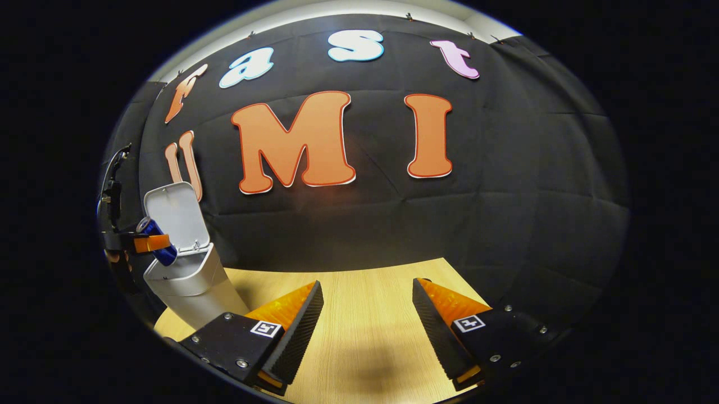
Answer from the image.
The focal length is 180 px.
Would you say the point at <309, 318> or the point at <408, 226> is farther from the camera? point at <408, 226>
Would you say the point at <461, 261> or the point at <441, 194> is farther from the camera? point at <461, 261>
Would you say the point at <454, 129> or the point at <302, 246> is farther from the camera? point at <302, 246>
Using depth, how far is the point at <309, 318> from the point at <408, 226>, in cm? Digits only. 54.3
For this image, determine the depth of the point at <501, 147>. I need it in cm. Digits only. 49.8
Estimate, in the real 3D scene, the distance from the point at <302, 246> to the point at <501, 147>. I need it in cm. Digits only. 86.8
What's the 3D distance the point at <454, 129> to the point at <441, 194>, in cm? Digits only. 25.8
